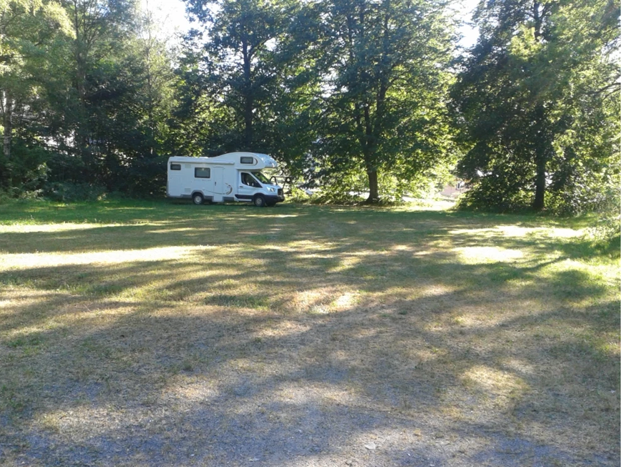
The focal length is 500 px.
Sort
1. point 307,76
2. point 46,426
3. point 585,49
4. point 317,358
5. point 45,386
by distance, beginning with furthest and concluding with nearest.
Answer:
point 307,76
point 585,49
point 317,358
point 45,386
point 46,426

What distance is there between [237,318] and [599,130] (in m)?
18.3

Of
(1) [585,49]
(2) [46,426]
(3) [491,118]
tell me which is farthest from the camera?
(3) [491,118]

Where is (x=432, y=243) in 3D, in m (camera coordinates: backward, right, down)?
(-11.73, 2.84, 0.24)

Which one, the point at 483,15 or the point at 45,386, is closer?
the point at 45,386

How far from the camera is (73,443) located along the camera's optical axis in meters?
2.92

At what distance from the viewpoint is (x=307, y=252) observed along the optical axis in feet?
32.9

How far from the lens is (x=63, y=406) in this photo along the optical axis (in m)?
3.38

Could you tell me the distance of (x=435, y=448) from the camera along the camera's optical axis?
2.96m

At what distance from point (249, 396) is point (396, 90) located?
83.8ft

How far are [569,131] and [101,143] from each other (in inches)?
980

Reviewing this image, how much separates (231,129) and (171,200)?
223 inches

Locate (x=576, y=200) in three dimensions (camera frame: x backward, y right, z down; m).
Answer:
(-21.96, 11.61, -1.43)

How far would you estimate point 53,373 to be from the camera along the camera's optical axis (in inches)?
153

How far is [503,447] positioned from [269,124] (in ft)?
93.9

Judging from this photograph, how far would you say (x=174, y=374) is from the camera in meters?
3.94

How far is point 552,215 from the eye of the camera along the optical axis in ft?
72.4

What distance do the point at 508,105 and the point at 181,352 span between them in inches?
859

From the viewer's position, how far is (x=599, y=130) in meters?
18.7

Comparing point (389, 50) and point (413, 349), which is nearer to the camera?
point (413, 349)

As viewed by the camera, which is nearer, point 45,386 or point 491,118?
point 45,386

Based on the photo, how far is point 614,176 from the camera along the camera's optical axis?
606 inches

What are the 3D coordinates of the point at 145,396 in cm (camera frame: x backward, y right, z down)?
(-356, -120, 118)
